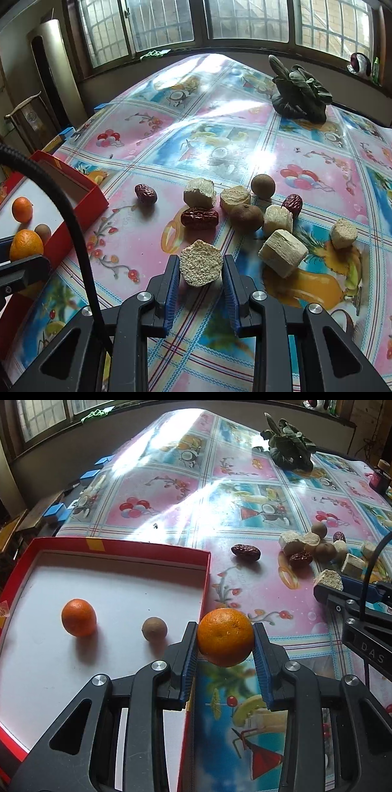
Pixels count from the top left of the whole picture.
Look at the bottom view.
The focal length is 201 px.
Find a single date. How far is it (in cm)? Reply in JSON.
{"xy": [246, 552], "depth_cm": 21.5}
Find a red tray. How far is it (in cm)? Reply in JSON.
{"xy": [149, 551], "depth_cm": 19.5}
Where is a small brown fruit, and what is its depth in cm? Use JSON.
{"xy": [154, 627], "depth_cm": 15.0}
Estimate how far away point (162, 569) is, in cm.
20.6
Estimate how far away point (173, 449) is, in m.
0.320
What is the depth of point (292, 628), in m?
0.180
